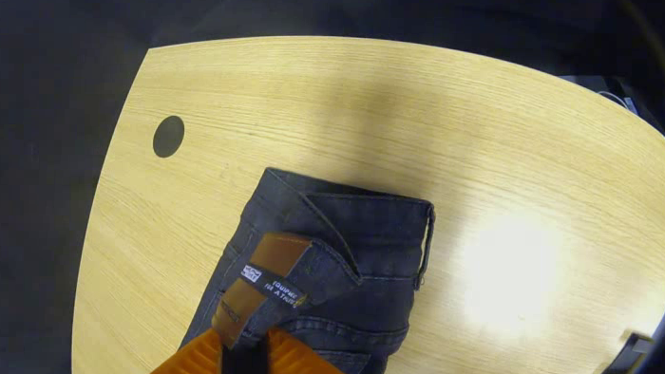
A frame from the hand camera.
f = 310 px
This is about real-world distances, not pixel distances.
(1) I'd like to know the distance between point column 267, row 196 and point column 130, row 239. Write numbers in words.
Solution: Twenty centimetres.
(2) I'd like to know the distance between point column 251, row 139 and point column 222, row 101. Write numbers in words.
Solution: Seven centimetres.
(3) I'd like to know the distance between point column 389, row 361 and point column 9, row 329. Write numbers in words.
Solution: Fifty-five centimetres.
